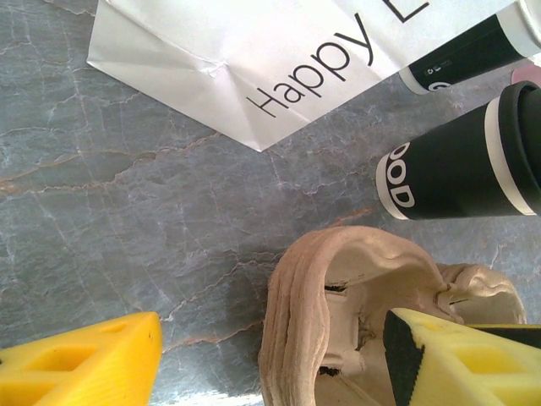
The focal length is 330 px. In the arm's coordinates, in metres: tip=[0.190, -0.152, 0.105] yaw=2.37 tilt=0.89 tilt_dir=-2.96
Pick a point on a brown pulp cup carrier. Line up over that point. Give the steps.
Brown pulp cup carrier: at (338, 288)
Where the gripper would land: (165, 307)
Gap right in the image ≈ 0.096 m
Gap up in the image ≈ 0.009 m
Image right, in the arm's axes = (cos(yaw), sin(yaw)) = (cos(2.37), sin(2.37)) = (-0.717, 0.697)
Image up, in the arm's axes = (-sin(yaw), cos(yaw)) = (-0.697, -0.717)
Move = gap right × image right + gap up × image up = 0.096 × (-0.717, 0.697) + 0.009 × (-0.697, -0.717) = (-0.075, 0.060) m
Goal = tip + move = (0.190, -0.152) + (-0.075, 0.060) = (0.115, -0.092) m
Length of the move = √((-0.075)² + 0.060²) = 0.096 m
Lined up before moving (within 0.02 m)? 0.096 ≥ 0.02, so no
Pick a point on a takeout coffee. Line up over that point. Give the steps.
Takeout coffee: at (456, 169)
Where the gripper would land: (165, 307)
Gap right in the image ≈ 0.163 m
Gap up in the image ≈ 0.083 m
Image right, in the arm's axes = (cos(yaw), sin(yaw)) = (cos(2.37), sin(2.37)) = (-0.717, 0.697)
Image up, in the arm's axes = (-sin(yaw), cos(yaw)) = (-0.697, -0.717)
Move = gap right × image right + gap up × image up = 0.163 × (-0.717, 0.697) + 0.083 × (-0.697, -0.717) = (-0.175, 0.054) m
Goal = tip + move = (0.190, -0.152) + (-0.175, 0.054) = (0.015, -0.098) m
Length of the move = √((-0.175)² + 0.054²) = 0.183 m
Lined up before moving (within 0.02 m)? 0.183 ≥ 0.02, so no
